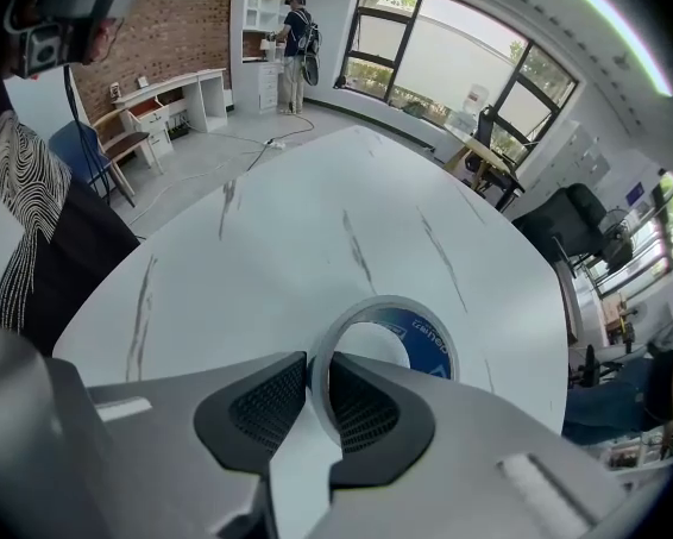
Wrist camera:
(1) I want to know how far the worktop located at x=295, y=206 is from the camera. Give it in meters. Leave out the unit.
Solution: 0.199
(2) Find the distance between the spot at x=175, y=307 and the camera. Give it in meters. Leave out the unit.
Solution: 0.117
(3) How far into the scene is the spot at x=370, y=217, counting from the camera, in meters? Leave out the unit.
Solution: 0.218
